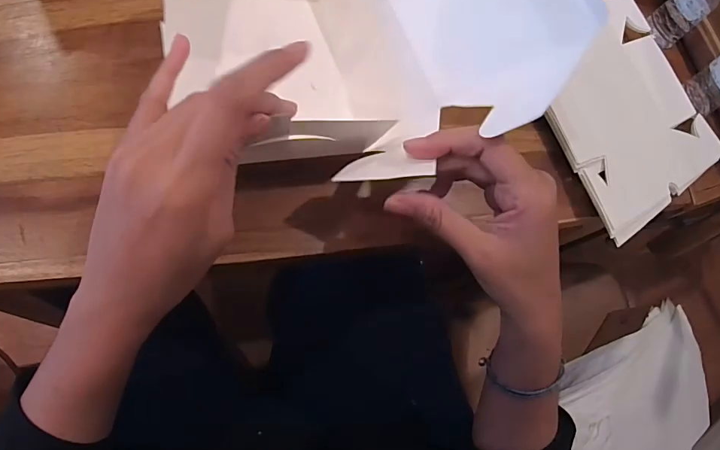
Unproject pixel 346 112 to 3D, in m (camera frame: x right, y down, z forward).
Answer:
(-0.009, -0.085, 0.345)

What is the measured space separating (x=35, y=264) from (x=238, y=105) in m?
0.190

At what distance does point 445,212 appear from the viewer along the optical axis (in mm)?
268

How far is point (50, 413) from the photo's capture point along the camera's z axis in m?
0.216

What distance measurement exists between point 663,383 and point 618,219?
41.6 cm

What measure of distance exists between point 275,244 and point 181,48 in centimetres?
13.7

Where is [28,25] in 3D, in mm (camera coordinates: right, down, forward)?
(-271, -167, 284)

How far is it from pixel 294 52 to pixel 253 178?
112mm

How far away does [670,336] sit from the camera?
614 millimetres

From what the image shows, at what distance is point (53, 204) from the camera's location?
0.258 metres

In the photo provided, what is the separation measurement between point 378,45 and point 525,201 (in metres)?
0.160

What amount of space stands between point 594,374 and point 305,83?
0.522 meters

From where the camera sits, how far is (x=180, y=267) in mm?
198

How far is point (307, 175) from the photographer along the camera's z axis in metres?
0.308

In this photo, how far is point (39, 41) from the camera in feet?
0.931

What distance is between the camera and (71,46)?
0.958 feet

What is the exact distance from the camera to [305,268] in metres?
0.583

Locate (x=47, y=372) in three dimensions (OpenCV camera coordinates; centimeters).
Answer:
(-18.2, 8.9, 21.8)
